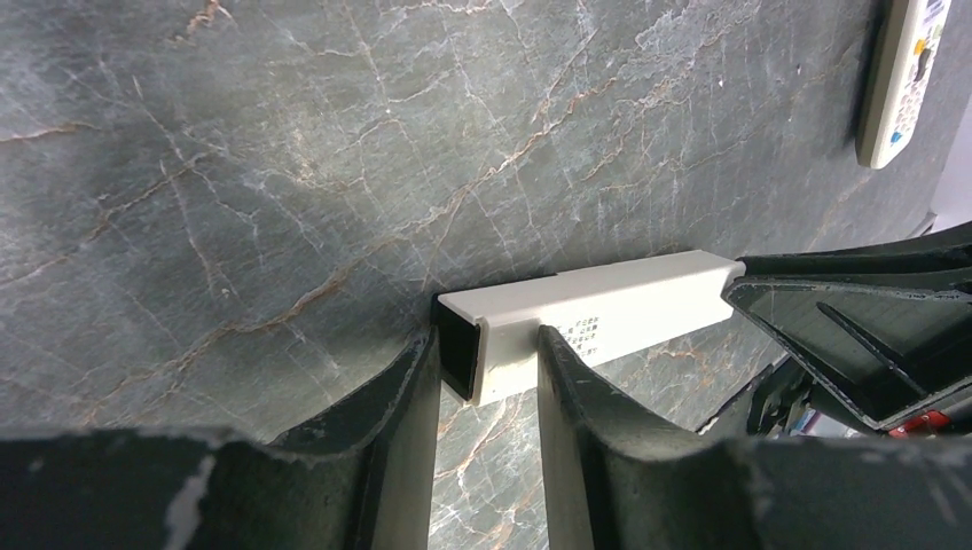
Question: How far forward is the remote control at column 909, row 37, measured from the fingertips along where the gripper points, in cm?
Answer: Close to 18.6 cm.

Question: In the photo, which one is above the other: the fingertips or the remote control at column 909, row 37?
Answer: In the photo, the remote control at column 909, row 37 is above the fingertips.

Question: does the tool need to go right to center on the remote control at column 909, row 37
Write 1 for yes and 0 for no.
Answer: 1

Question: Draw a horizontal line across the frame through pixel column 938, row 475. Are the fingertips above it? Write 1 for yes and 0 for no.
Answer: 1.

